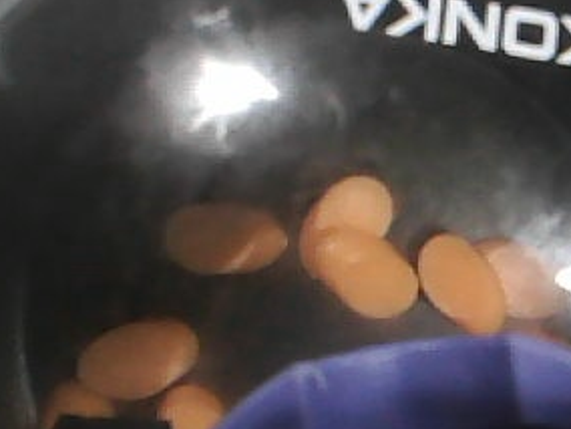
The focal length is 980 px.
Is the point at column 519, row 238 more than 10 centimetres from where the picture was taken? Reply YES or NO. YES.
Is the point at column 167, row 301 more than 60 centimetres from where the picture was taken? Reply YES or NO. NO.
Is the point at column 123, row 419 more than 6 centimetres from where the picture was taken? Reply YES or NO. YES.
Is the point at column 288, row 250 more than 44 centimetres from where the picture was taken? Reply YES or NO. NO.
Is the point at column 497, row 309 more than 50 centimetres from where the picture was taken? Reply YES or NO. NO.
Is the point at column 143, row 425 more than 20 centimetres from where the picture was taken? Reply YES or NO. NO.
How far into the scene is the point at column 115, row 232, counting from the camera? In centimeters, please. 22.6 centimetres.
Could you tell me how far apart the point at column 115, row 232 and the point at column 123, row 419 really are? In centimeters, please. 12.4 centimetres.
